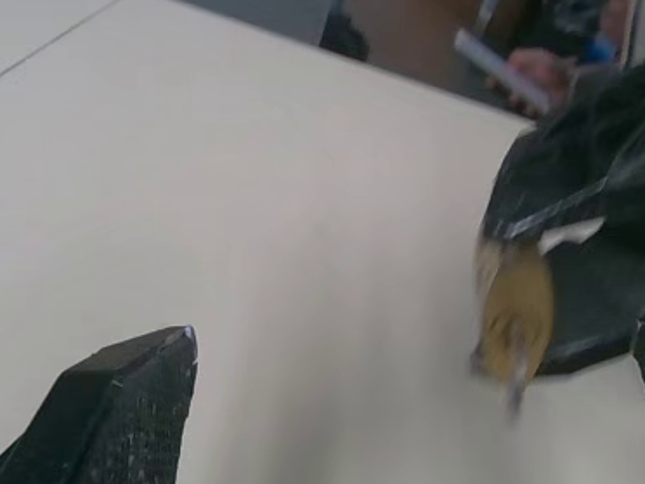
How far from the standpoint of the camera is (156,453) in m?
0.084

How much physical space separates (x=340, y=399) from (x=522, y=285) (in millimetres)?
172

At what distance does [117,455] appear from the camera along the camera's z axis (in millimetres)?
70

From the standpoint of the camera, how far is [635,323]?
0.391 ft

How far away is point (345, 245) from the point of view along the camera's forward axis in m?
0.361

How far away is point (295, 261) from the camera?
0.338 m

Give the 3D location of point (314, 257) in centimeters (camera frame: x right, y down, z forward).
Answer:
(-0.4, 0.8, 34.5)

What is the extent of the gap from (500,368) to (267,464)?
0.140m

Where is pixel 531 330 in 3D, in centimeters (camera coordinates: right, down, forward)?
(3.3, 1.4, 10.8)

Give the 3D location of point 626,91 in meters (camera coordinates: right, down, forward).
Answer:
(0.057, -0.028, 0.126)

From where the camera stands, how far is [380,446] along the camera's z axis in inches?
9.86

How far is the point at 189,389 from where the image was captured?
10.2cm

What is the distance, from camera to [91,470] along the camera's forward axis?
64 millimetres

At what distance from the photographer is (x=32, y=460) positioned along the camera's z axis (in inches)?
2.50
